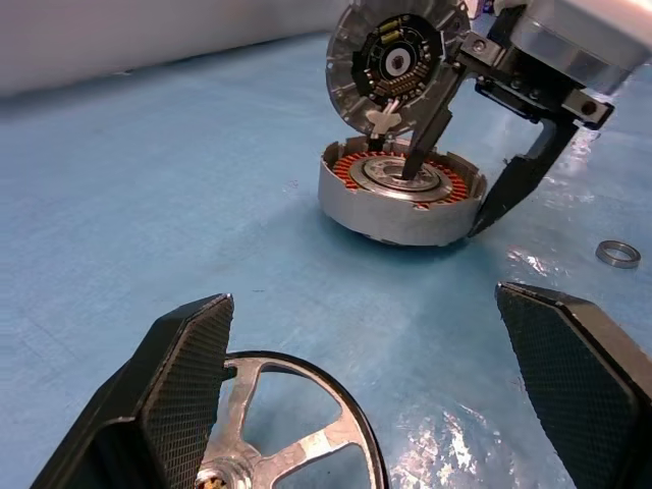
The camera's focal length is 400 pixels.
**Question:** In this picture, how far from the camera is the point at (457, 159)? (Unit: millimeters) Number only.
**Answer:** 239

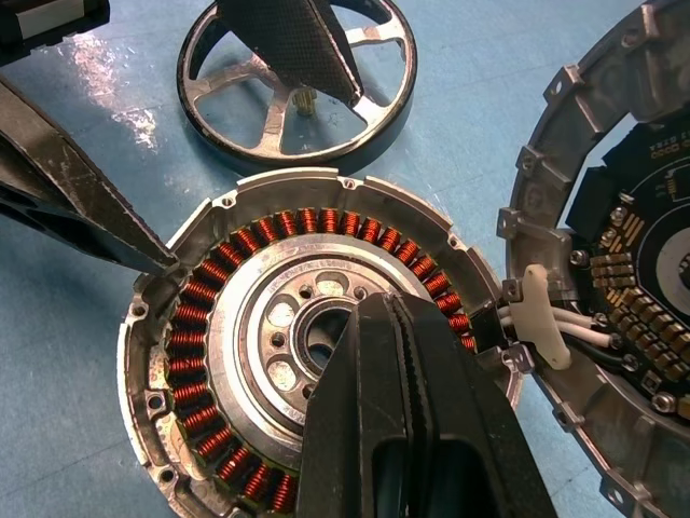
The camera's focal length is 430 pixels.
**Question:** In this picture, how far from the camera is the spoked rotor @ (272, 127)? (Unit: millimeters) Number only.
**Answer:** 144

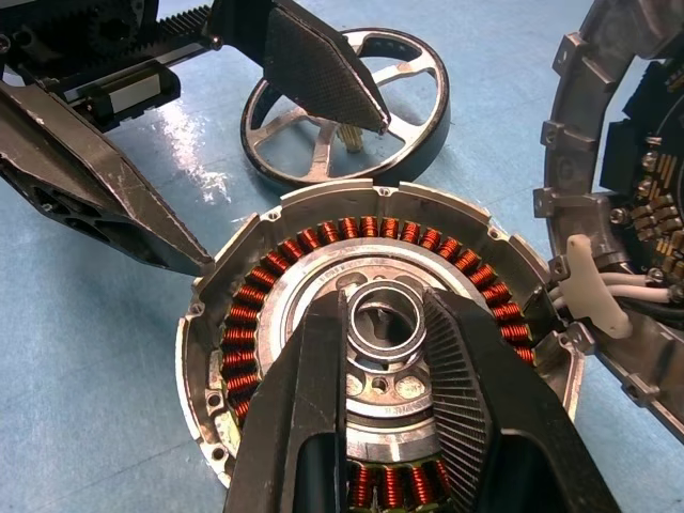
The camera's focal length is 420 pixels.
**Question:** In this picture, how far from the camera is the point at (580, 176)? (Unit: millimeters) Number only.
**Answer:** 95

